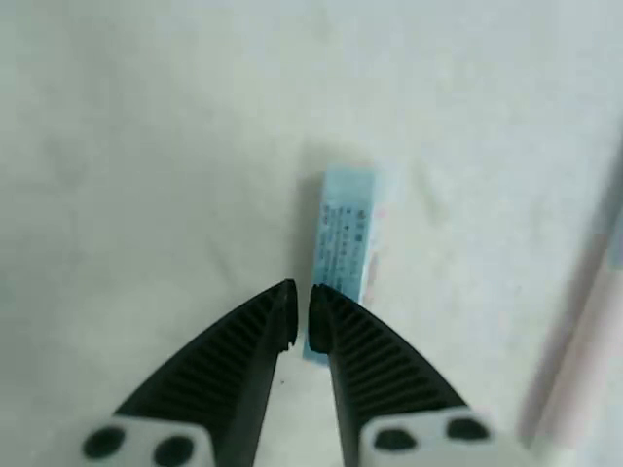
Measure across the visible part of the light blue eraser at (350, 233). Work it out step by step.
True size ≈ 1.6 cm
Edges: (317, 230), (369, 236)
Size in pixels = √((369 − 317)² + (236 − 230)²) = 52 px
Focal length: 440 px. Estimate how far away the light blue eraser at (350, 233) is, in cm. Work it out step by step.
Depth = focal length × true size / size in pixels = 440 × 1.6 / 52 = 13.5 cm
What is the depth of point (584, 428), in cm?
15.0
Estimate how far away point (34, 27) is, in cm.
13.4
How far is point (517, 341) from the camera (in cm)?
15.0
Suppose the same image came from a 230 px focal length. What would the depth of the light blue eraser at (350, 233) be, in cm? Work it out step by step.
Depth = focal length × true size / size in pixels = 230 × 1.6 / 52 = 7.1 cm
